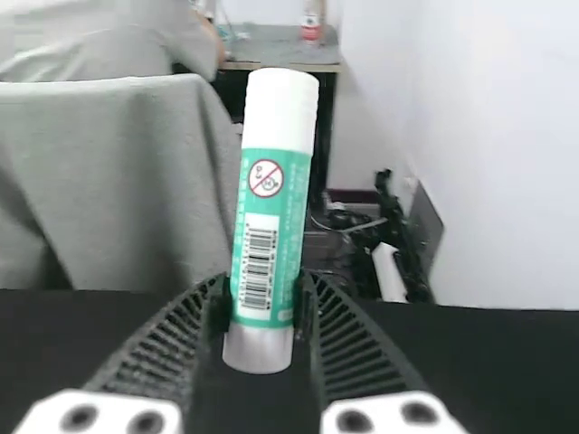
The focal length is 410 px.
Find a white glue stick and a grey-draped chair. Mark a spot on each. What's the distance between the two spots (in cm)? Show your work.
White glue stick: at (271, 199), depth: about 12.6 cm
Grey-draped chair: at (109, 181), depth: about 56.9 cm
Offset across the image: about 24.2 cm
Depth offset = 56.9 - 12.6 = 44.3 cm
Distance = sqrt(offset across the image^2 + depth offset^2) = sqrt(24.2^2 + 44.3^2) = 50.5 cm
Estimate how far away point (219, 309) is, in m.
0.121
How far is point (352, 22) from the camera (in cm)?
175.3
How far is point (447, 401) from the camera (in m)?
0.426
